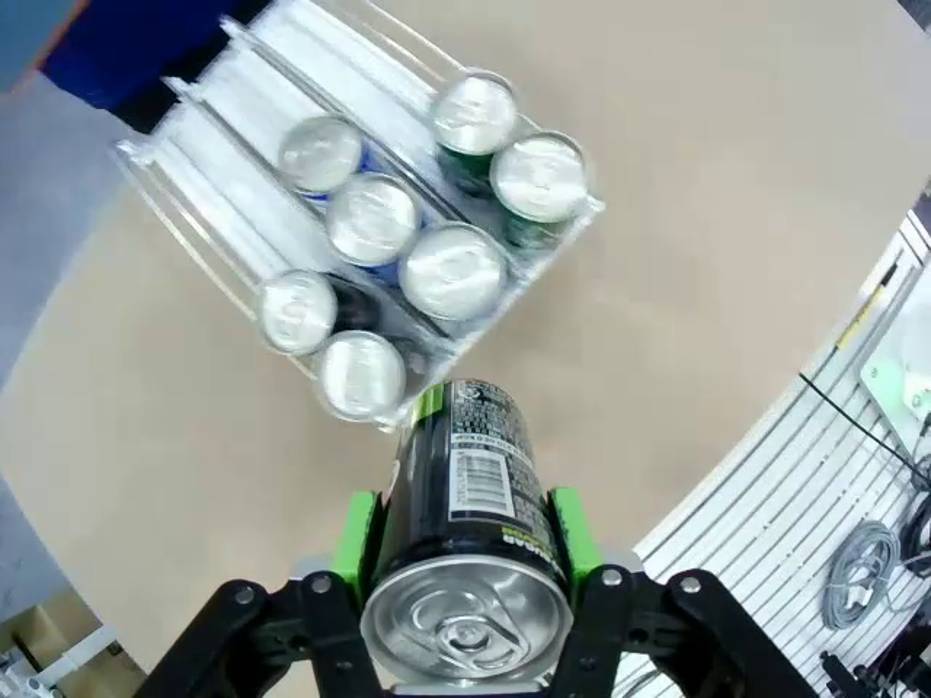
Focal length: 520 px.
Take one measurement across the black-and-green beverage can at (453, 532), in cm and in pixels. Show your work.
Physical span: about 4.1 cm
Edge pixels: (384, 532), (553, 532)
Span in pixels = 553 - 384 = 169 px
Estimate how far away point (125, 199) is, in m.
0.44
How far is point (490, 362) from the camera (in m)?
0.41
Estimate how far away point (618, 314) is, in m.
0.40
